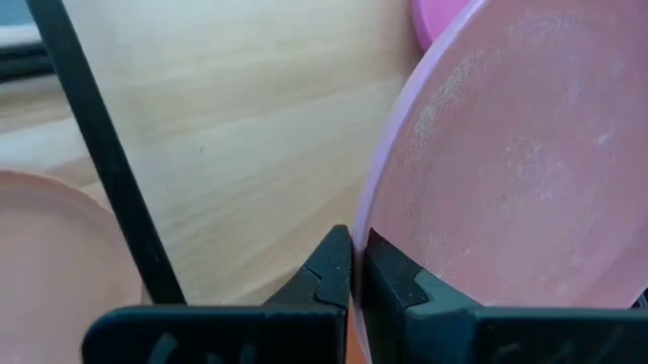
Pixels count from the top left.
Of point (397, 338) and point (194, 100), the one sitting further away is point (194, 100).
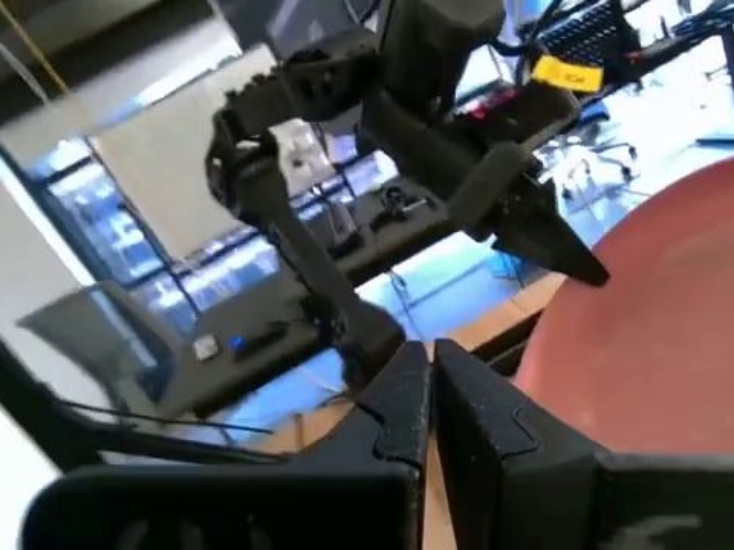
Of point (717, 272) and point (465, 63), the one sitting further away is point (465, 63).
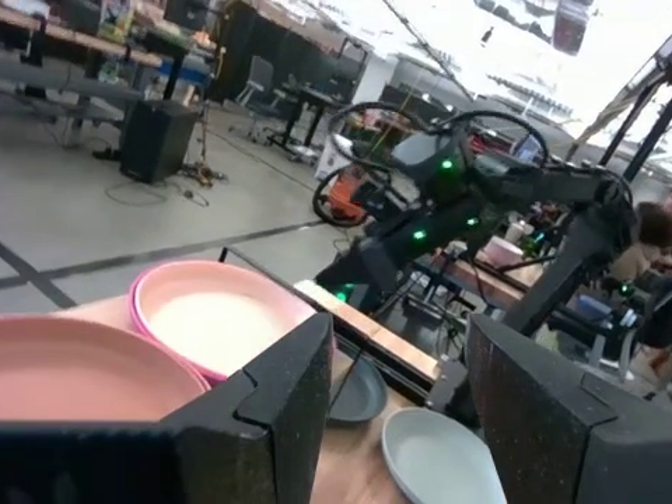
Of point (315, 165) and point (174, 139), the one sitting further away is point (315, 165).
